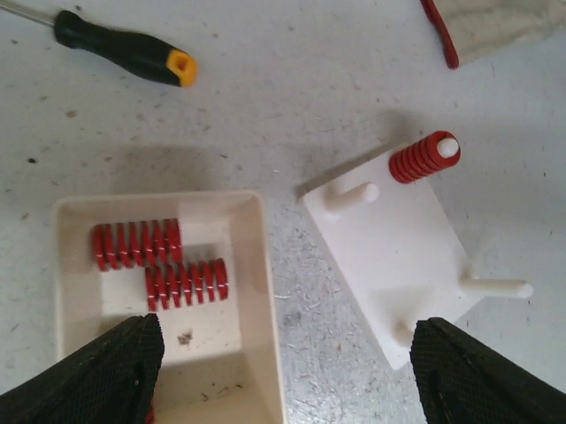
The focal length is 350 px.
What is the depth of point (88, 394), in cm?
6.2
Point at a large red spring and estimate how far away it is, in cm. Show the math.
Position in the image: (423, 158)
Opposite edges: (389, 170), (458, 143)
Size in the image = sqrt((458 - 389)**2 + (170 - 143)**2) = 74 px
Actual size ~ 6.1 cm
Distance from the camera = focal length * actual size / size in the image = 350 * 6.1 / 74 = 28.9 cm
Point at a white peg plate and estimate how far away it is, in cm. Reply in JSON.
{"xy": [398, 256], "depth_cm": 29.3}
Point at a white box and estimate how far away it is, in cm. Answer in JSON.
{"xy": [256, 265], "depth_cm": 21.1}
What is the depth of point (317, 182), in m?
0.29
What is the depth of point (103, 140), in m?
0.25
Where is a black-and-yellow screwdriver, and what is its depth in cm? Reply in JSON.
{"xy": [124, 53], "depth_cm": 24.0}
